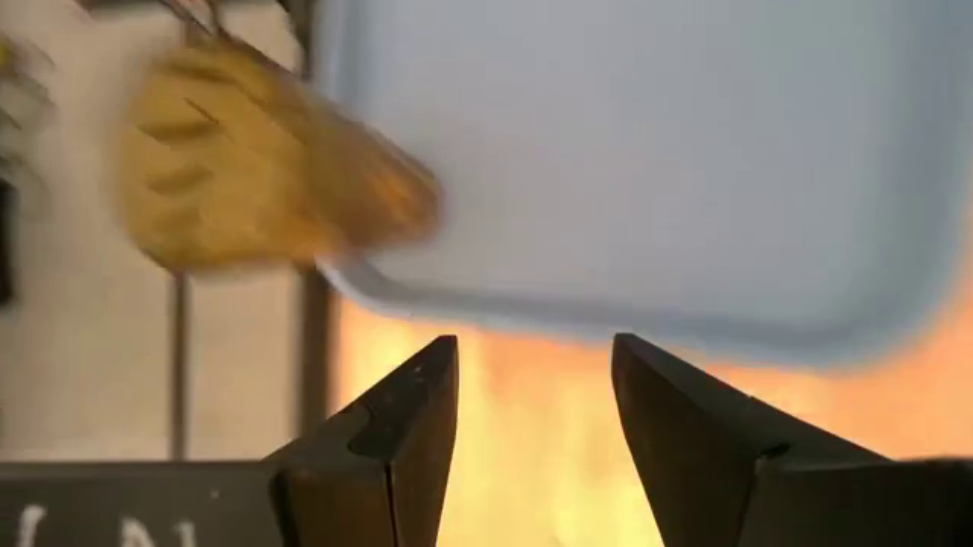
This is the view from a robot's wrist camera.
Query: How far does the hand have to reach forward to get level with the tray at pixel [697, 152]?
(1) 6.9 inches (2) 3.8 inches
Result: 1
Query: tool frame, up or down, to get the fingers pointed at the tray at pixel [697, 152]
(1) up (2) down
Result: 1
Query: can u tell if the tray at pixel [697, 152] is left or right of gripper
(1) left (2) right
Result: 2
